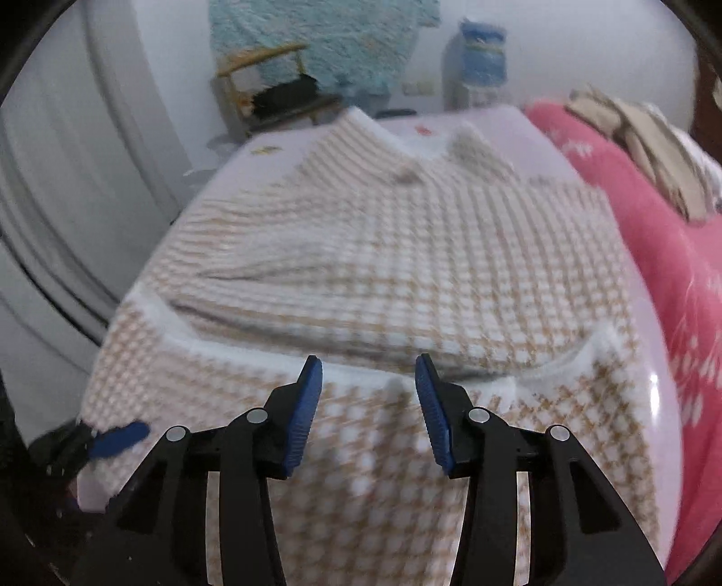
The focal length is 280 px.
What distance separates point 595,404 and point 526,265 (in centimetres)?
9.8

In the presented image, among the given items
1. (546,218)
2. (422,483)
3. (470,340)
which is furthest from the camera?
(546,218)

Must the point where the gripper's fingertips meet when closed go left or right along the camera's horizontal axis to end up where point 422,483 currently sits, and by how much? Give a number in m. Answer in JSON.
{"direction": "right", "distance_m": 0.024}

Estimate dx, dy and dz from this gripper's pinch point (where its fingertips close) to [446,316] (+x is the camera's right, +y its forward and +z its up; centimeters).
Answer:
(4.3, 2.4, 2.6)

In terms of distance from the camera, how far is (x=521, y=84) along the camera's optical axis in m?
1.00

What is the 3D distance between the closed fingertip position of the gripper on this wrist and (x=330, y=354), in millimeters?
34

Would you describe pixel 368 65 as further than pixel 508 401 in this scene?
Yes

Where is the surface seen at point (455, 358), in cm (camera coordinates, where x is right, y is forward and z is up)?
(4.4, 13.4, -3.1)

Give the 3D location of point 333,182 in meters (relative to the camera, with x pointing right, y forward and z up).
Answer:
(-0.036, 0.260, 0.116)

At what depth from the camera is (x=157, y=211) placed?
1.12 m

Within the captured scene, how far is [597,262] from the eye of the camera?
13.7cm

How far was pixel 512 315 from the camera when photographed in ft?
0.48

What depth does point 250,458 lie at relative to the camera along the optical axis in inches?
2.25

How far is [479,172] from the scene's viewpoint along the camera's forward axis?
0.23 m

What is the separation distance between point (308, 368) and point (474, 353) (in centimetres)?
8.2

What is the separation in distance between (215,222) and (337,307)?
16.9 cm

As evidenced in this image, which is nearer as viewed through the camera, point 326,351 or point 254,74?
point 326,351

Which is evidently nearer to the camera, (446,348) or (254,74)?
(446,348)

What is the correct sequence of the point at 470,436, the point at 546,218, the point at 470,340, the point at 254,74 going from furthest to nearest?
the point at 254,74, the point at 546,218, the point at 470,340, the point at 470,436

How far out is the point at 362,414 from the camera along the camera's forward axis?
13.4 centimetres

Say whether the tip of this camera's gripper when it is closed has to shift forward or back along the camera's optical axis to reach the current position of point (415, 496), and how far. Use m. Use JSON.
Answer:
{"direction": "back", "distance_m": 0.023}

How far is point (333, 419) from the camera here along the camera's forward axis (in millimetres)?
134

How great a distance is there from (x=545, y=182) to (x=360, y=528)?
282mm

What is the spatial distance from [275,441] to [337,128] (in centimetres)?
31.5

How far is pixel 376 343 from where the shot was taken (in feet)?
0.47

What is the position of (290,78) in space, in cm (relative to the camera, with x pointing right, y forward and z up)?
(-44.9, 117.1, 126.0)

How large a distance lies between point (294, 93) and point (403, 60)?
2.270 ft
